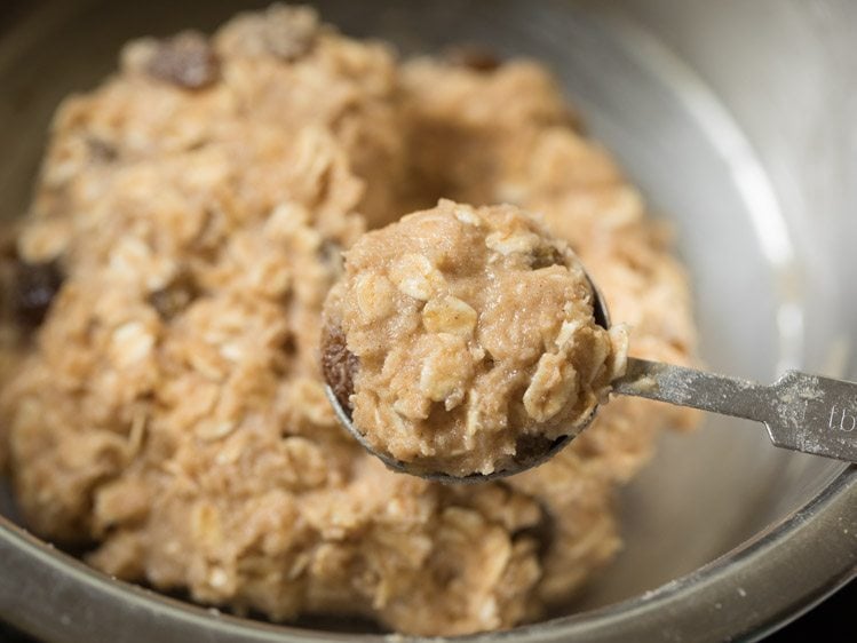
**width of the scoop of dough in spoon at (466, 342) (m)?**
0.044 meters

**The raisin at (339, 365) — how long is it (m)?**
It's 0.014 meters long.

**Range to the raisin at (339, 365) (m)?**
The raisin at (339, 365) sits about 0.225 meters away.

**Give me the range from the camera to the scoop of dough in spoon at (466, 342). Measure in m.**
I'd say 0.216 meters.

